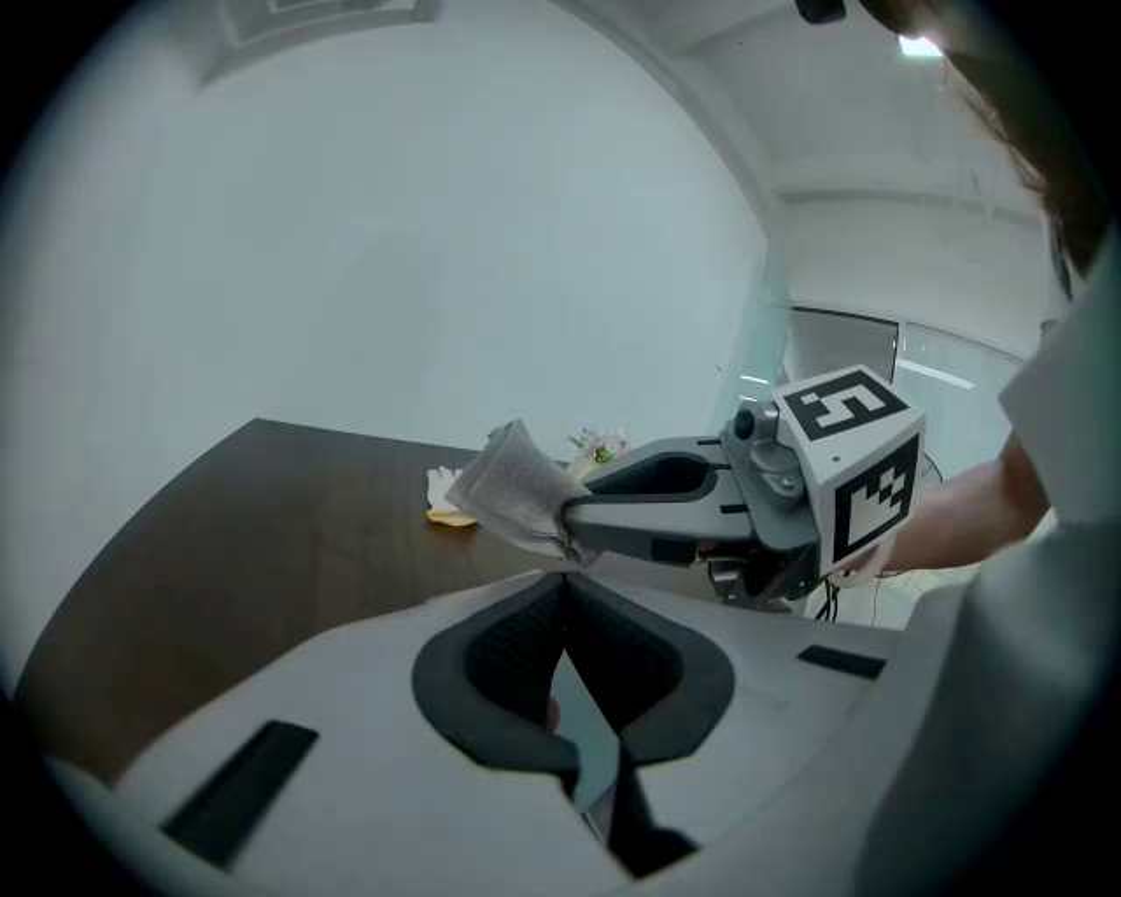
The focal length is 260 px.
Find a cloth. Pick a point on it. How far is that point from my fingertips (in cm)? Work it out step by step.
Where the fingertips would meet: at (583, 569), depth ≈ 11.0 cm
Cloth: at (512, 493), depth ≈ 13.8 cm
Ahead = object depth - fingertip depth = 13.8 - 11.0 = 2.8 cm
Right of the fingertips ≈ -3.6 cm
Down from the fingertips ≈ -2.9 cm
Distance = sqrt(ahead^2 + right^2 + down^2) = sqrt(2.8^2 + (-3.6)^2 + (-2.9)^2) = 5.4 cm
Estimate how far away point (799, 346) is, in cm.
226.9
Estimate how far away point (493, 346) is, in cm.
69.3
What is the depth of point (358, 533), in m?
0.282
